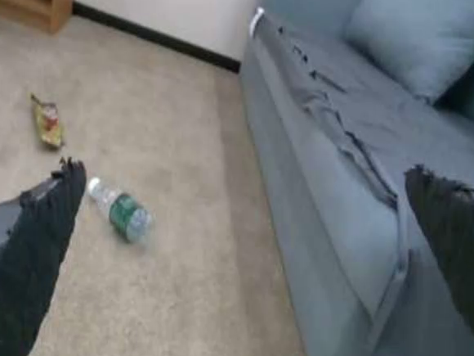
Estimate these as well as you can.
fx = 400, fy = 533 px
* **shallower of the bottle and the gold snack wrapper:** bottle
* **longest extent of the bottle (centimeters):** 16
